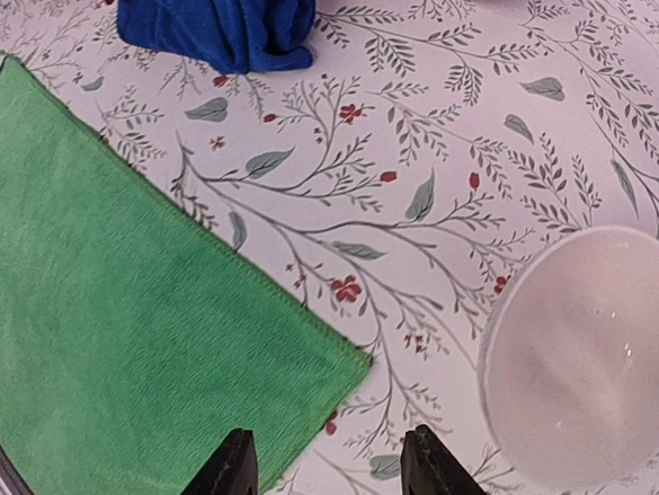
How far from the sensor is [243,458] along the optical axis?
0.083 meters

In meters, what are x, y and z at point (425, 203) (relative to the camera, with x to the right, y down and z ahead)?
(0.054, -0.025, 0.211)

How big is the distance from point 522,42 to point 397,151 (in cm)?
12.6

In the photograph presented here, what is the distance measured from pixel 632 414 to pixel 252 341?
21.2 cm

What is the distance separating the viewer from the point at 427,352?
0.656 ft

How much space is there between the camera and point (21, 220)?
259 millimetres

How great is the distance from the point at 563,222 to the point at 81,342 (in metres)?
0.330

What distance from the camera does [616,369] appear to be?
0.517 ft

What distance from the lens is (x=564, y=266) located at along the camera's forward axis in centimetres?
14.7

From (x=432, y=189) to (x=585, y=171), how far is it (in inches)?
4.01

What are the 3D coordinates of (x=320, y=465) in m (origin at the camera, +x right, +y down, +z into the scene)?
(-0.005, 0.126, 0.199)

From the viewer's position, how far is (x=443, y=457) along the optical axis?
74mm

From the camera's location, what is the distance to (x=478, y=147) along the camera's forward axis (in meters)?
0.211

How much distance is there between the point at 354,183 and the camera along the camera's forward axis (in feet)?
0.719

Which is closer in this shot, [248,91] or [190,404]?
[190,404]

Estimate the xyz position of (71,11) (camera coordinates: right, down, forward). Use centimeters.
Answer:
(-27.5, -25.3, 29.2)

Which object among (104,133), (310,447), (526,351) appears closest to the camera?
(526,351)

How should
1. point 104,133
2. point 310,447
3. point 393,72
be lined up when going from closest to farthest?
point 310,447 → point 393,72 → point 104,133

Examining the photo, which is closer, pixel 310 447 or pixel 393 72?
pixel 310 447

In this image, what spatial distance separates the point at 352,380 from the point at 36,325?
251 millimetres

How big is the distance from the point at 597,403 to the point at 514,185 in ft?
0.435

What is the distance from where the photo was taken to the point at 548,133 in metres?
0.205

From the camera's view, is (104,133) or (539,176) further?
(104,133)
